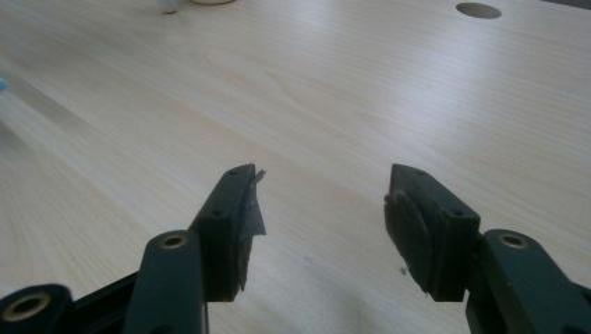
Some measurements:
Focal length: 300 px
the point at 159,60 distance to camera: 262 mm
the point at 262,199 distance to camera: 167 mm
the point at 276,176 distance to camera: 178 mm
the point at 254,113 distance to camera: 217 mm
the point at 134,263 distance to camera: 141 mm
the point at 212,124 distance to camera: 207 mm
